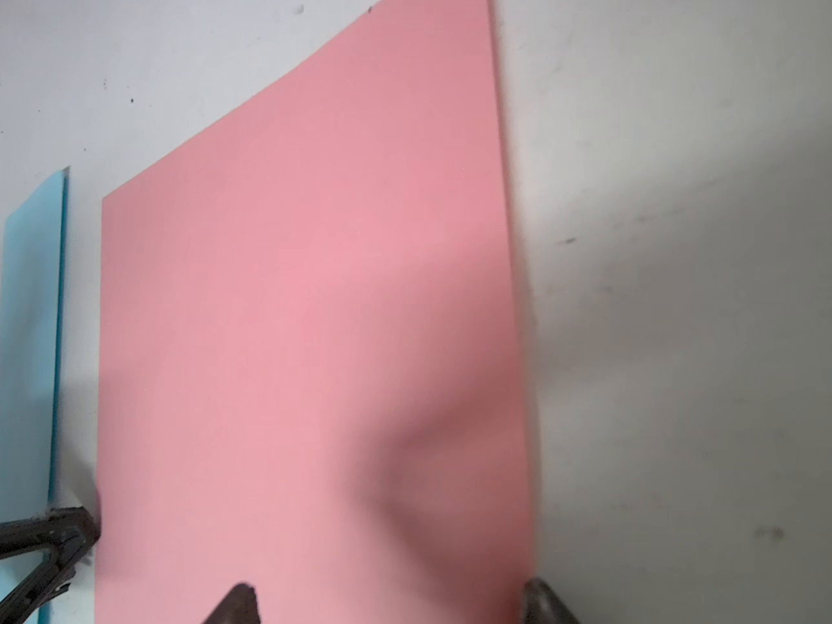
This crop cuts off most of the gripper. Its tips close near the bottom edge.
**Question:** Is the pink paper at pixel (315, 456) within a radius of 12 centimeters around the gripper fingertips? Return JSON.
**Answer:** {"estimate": true}

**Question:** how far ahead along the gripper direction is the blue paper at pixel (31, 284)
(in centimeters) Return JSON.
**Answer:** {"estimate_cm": 19.7}

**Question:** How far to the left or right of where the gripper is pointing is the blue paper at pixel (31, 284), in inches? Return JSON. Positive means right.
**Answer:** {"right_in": -8.9}

